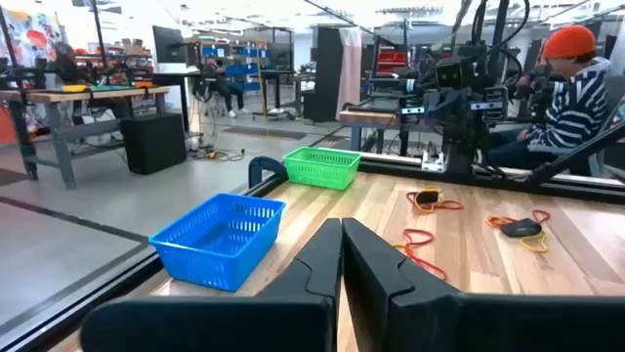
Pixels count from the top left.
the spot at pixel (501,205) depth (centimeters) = 59.9
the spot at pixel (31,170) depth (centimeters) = 304.0
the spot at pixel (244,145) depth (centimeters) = 436.6
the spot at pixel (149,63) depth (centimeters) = 359.8
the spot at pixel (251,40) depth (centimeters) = 469.9
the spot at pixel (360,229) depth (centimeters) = 9.3
